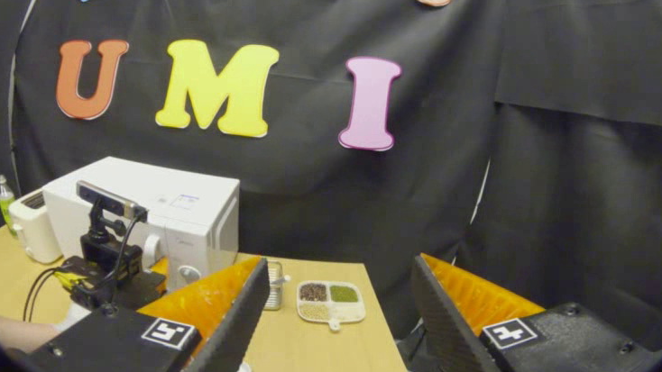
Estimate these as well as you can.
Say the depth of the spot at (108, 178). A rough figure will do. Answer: 0.55 m or so.
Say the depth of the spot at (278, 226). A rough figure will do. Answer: 0.92 m or so.
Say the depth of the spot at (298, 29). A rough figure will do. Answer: 0.75 m or so.
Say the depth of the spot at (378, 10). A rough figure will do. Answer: 0.74 m or so.
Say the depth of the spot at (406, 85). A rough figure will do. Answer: 0.82 m or so.
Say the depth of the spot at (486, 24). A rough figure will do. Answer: 0.77 m or so.
